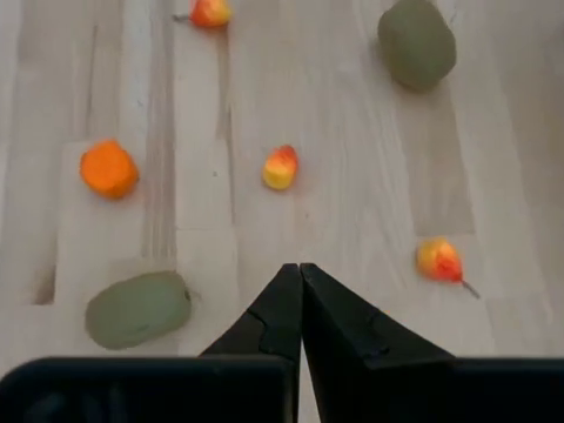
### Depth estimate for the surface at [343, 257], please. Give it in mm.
294 mm.

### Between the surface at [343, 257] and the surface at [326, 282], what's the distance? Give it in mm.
approx 208 mm

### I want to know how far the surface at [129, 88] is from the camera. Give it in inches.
Close to 12.4 in.

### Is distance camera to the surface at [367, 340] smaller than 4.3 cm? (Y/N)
N

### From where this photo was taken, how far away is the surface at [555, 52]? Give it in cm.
Around 34.4 cm.

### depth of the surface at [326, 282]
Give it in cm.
Its depth is about 9.1 cm.

